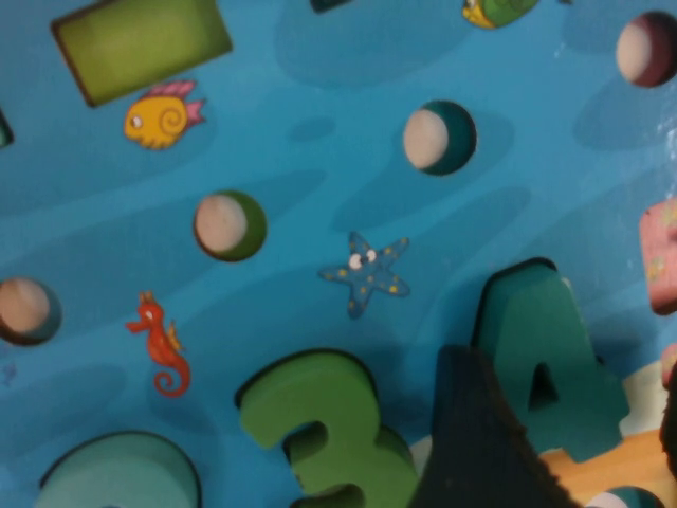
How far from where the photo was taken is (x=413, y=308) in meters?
0.112

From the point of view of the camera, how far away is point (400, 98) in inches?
4.07

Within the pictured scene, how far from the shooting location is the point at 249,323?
10.9 centimetres

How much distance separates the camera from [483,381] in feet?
0.313

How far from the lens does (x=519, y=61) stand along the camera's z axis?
4.11 inches

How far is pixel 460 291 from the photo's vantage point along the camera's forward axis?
112mm

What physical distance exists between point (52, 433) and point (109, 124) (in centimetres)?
5.3

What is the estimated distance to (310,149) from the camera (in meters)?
0.104

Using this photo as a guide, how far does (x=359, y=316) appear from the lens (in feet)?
0.365

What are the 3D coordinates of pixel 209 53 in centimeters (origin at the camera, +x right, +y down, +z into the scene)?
(-1.9, -3.2, 9.9)

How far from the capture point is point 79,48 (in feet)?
0.318

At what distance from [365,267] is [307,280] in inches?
0.40

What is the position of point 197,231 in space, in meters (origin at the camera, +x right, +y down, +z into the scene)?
(-0.022, -0.005, 0.107)

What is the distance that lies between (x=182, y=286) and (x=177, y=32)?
0.040 m

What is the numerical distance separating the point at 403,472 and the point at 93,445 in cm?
5.3

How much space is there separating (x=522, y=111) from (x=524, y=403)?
4.9cm

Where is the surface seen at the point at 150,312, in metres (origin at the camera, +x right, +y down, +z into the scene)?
(-0.030, 0.008, 0.107)

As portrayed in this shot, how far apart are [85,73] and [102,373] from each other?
0.159ft
